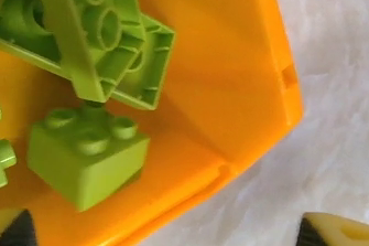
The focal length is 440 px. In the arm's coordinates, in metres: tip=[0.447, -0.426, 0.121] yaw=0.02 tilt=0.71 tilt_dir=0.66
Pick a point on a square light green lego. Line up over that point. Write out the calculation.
Square light green lego: at (87, 156)
Where the gripper would land: (56, 165)
Error right in the image ≈ 0.009 m
Error up in the image ≈ 0.004 m
Image right, in the arm's axes = (cos(yaw), sin(yaw)) = (cos(0.02), sin(0.02)) = (1.000, 0.020)
Image up, in the arm's axes = (-sin(yaw), cos(yaw)) = (-0.020, 1.000)
Move = error right * image right + error up * image up = 0.009 * (1.000, 0.020) + 0.004 * (-0.020, 1.000) = (0.009, 0.004) m
New position = tip + move = (0.447, -0.426) + (0.009, 0.004) = (0.456, -0.422) m
Distance to move = sqrt(0.009^2 + 0.004^2) = 0.010 m
Lined up before the move (within 0.02 m)? 0.010 < 0.02, so yes
